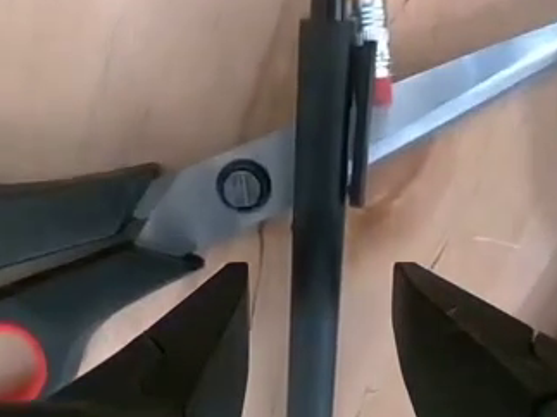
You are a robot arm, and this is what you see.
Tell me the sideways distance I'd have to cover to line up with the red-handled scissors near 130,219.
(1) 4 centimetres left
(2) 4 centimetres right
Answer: (1)
